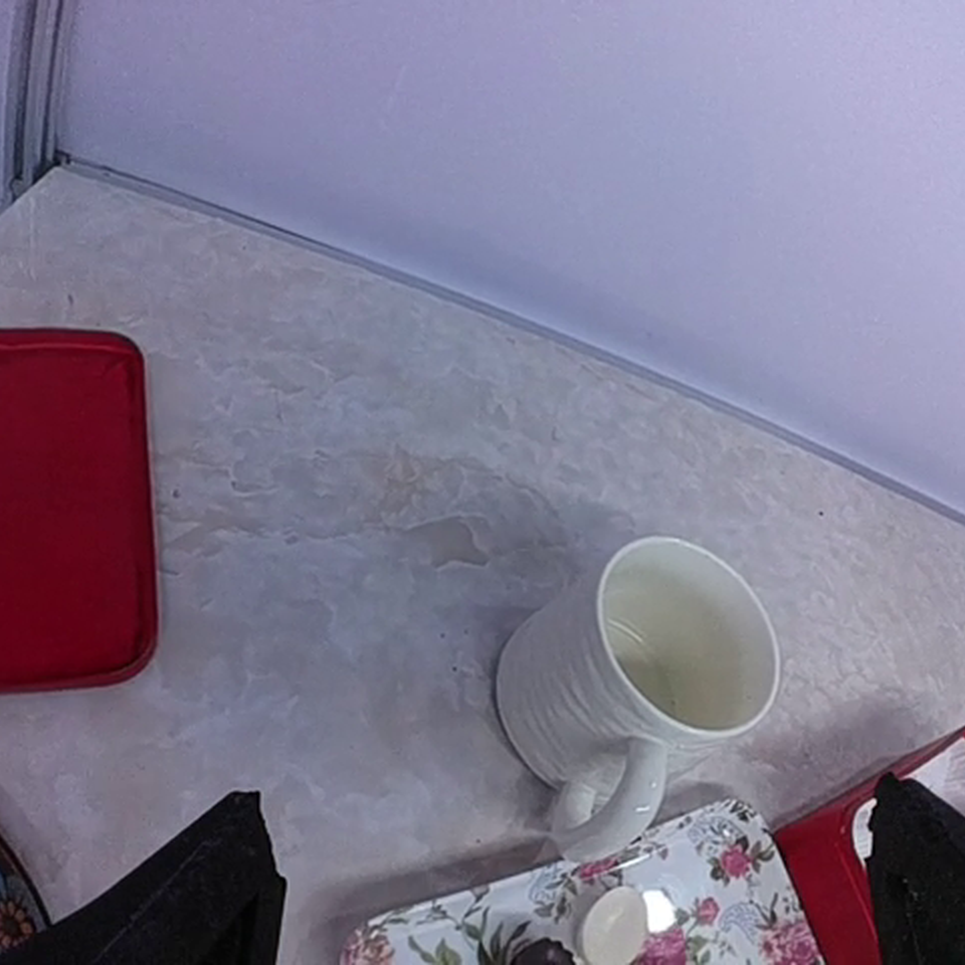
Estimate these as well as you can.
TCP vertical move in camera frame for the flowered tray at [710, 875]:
down
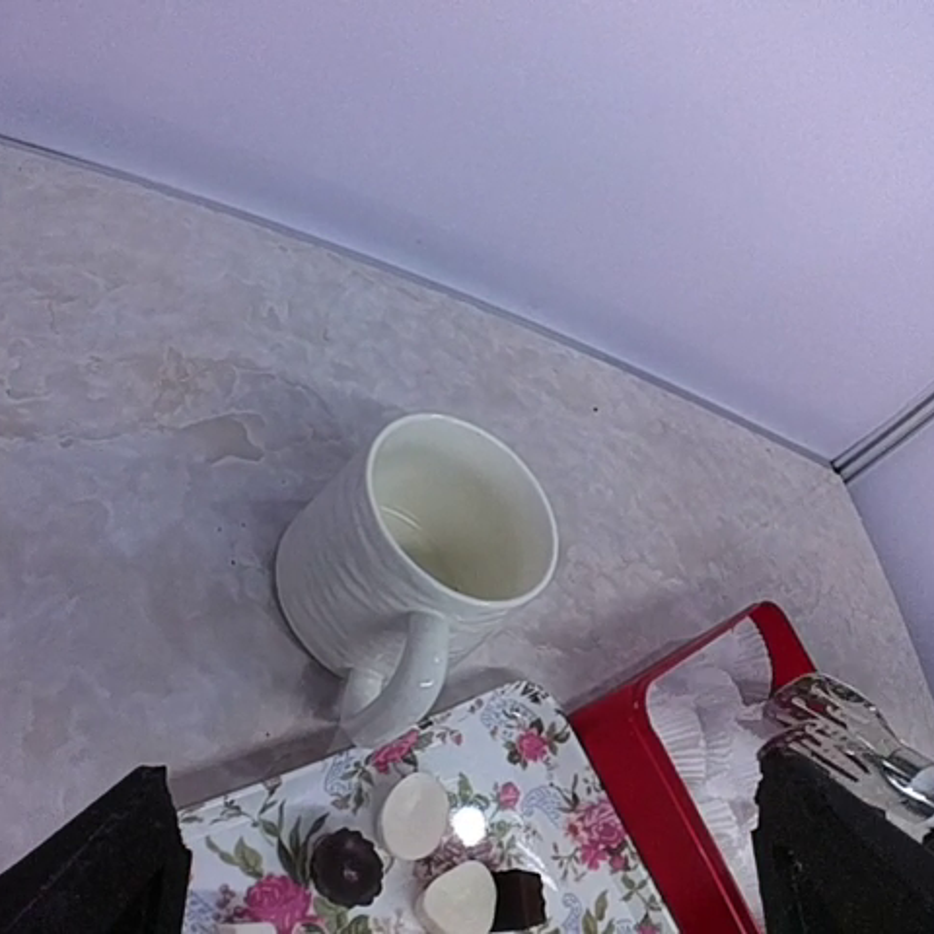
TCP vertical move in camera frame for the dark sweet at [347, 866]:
down
